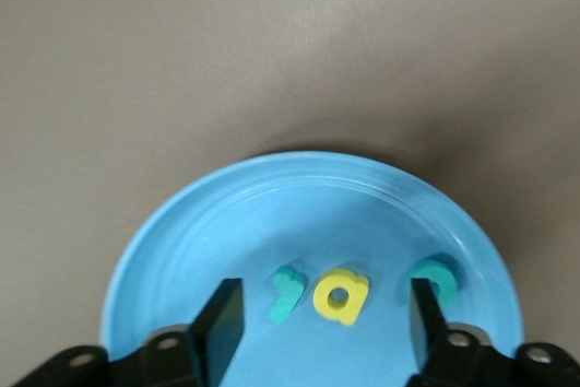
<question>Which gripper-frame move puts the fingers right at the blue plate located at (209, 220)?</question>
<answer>6.0 cm to the left / 1.8 cm up / 4.4 cm forward.</answer>
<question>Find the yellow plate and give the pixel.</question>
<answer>Not in view.</answer>
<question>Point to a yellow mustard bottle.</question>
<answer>Not in the image.</answer>
